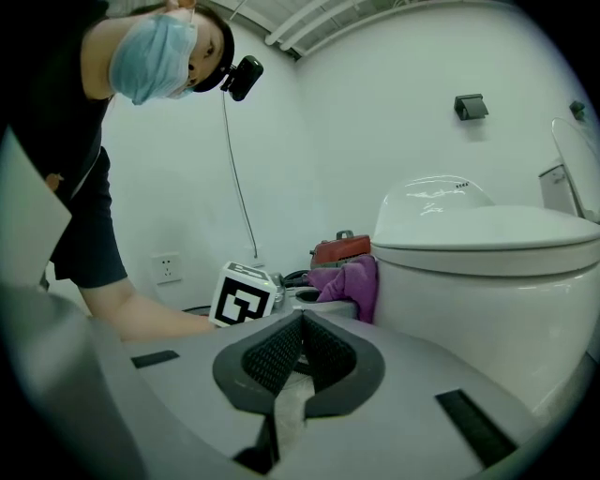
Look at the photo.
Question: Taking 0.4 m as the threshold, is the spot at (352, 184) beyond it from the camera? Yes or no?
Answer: yes

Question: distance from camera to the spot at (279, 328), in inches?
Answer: 2.9 in

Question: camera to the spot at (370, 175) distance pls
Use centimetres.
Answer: 79.4 cm

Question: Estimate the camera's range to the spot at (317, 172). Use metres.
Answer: 1.044 m

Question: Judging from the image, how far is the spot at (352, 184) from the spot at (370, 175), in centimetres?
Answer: 13.4 cm

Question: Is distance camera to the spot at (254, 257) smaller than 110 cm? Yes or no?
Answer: yes

